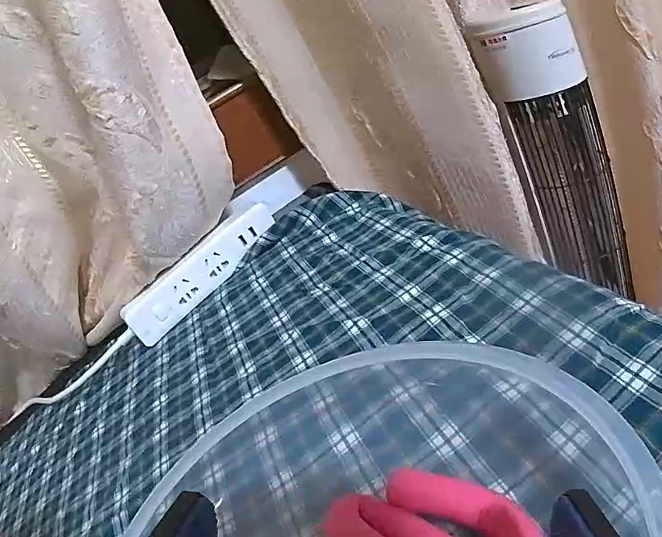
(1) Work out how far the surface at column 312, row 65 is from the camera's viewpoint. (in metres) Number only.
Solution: 0.552
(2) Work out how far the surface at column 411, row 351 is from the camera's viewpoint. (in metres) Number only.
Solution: 0.209
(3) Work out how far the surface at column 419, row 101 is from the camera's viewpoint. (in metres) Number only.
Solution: 0.498
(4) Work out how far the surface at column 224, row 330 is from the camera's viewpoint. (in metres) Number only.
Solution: 0.409
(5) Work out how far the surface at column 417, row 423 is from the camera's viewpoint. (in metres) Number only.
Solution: 0.213
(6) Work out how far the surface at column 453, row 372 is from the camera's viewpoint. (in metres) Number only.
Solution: 0.215
